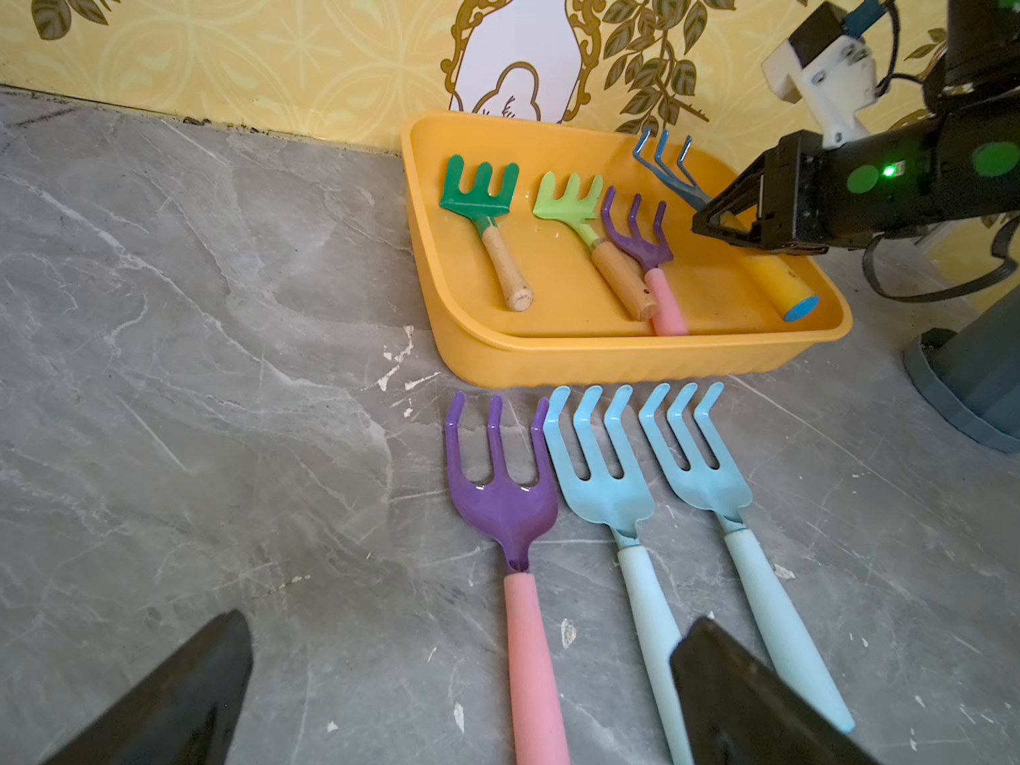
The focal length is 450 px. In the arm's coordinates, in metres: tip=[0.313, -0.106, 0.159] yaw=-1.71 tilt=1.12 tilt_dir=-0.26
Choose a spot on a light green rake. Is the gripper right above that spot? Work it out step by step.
Light green rake: pixel (569, 204)
Going straight down, the gripper lands at: (381, 696)
Offset right in the picture ≈ 0.153 m
Offset up in the picture ≈ 0.393 m
Picture right, in the arm's axes = (cos(yaw), sin(yaw)) = (cos(-1.71), sin(-1.71)) = (-0.139, -0.990)
Picture up, in the arm's axes = (-sin(yaw), cos(yaw)) = (0.990, -0.139)
Move = offset right · picture right + offset up · picture up = 0.153 · (-0.139, -0.990) + 0.393 · (0.990, -0.139) = (0.368, -0.206) m
Target = tip + move = (0.313, -0.106) + (0.368, -0.206) = (0.681, -0.312) m
Distance to move = √(0.368² + (-0.206)²) = 0.422 m
Lined up (within 0.02 m)? 0.422 ≥ 0.02, so no
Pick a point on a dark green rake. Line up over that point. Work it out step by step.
Dark green rake: pixel (479, 200)
Going straight down, the gripper lands at: (381, 696)
Offset right in the picture ≈ 0.059 m
Offset up in the picture ≈ 0.372 m
Picture right, in the arm's axes = (cos(yaw), sin(yaw)) = (cos(-1.71), sin(-1.71)) = (-0.139, -0.990)
Picture up, in the arm's axes = (-sin(yaw), cos(yaw)) = (0.990, -0.139)
Move = offset right · picture right + offset up · picture up = 0.059 · (-0.139, -0.990) + 0.372 · (0.990, -0.139) = (0.360, -0.110) m
Target = tip + move = (0.313, -0.106) + (0.360, -0.110) = (0.673, -0.216) m
Distance to move = √(0.360² + (-0.110)²) = 0.376 m
Already lined up (within 0.02 m)? 0.376 ≥ 0.02, so no
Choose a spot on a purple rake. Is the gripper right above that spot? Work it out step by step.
Purple rake: pixel (636, 243)
Going straight down, the gripper lands at: (381, 696)
Offset right in the picture ≈ 0.220 m
Offset up in the picture ≈ 0.357 m
Picture right, in the arm's axes = (cos(yaw), sin(yaw)) = (cos(-1.71), sin(-1.71)) = (-0.139, -0.990)
Picture up, in the arm's axes = (-sin(yaw), cos(yaw)) = (0.990, -0.139)
Move = offset right · picture right + offset up · picture up = 0.220 · (-0.139, -0.990) + 0.357 · (0.990, -0.139) = (0.323, -0.267) m
Target = tip + move = (0.313, -0.106) + (0.323, -0.267) = (0.636, -0.373) m
Distance to move = √(0.323² + (-0.267)²) = 0.419 m
Lined up (within 0.02 m)? 0.419 ≥ 0.02, so no
